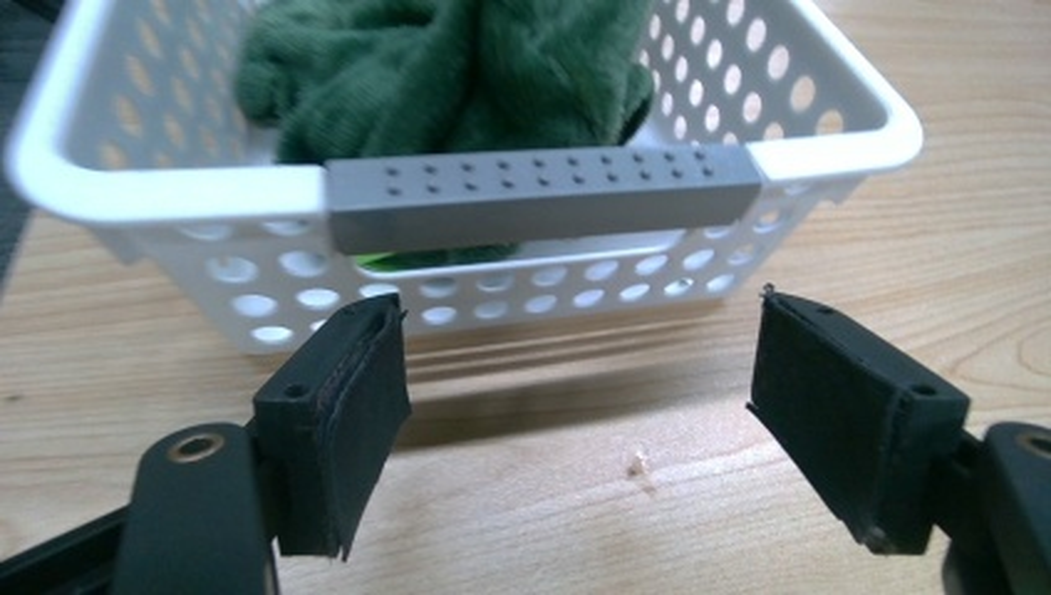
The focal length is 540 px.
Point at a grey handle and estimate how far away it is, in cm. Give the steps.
Location: (546, 194)
Endpoints: (327, 208), (760, 185)
Size in pixels = sqrt((760 - 327)^2 + (208 - 185)^2) = 434 px
Real size: about 7.9 cm
Distance = focal length * real size / size in pixels = 540 * 7.9 / 434 = 9.8 cm
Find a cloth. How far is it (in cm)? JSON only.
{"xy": [459, 68], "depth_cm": 13.9}
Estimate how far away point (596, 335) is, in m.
0.167
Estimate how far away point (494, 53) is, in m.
0.129
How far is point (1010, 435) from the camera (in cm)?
6.3
